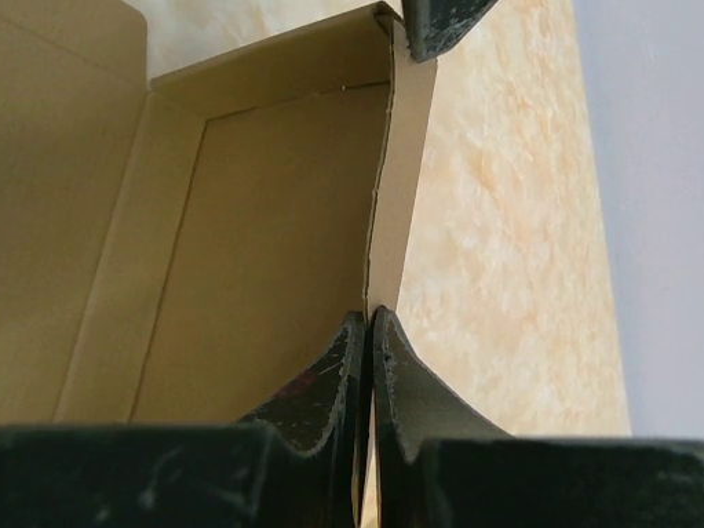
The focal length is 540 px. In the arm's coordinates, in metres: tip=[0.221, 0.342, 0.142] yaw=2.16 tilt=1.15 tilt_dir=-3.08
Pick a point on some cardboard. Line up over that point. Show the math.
Cardboard: pixel (160, 248)
Going straight down, the gripper lands at: (148, 299)
Error right in the picture ≈ 0.004 m
Error up in the picture ≈ 0.022 m
Picture right, in the arm's axes = (cos(yaw), sin(yaw)) = (cos(2.16), sin(2.16)) = (-0.556, 0.831)
Picture up, in the arm's axes = (-sin(yaw), cos(yaw)) = (-0.831, -0.556)
Move = error right · picture right + error up · picture up = 0.004 · (-0.556, 0.831) + 0.022 · (-0.831, -0.556) = (-0.021, -0.009) m
Goal = tip + move = (0.221, 0.342) + (-0.021, -0.009) = (0.200, 0.333) m
Length of the move = √((-0.021)² + (-0.009)²) = 0.023 m
Lined up before moving (within 0.02 m)? 0.023 ≥ 0.02, so no
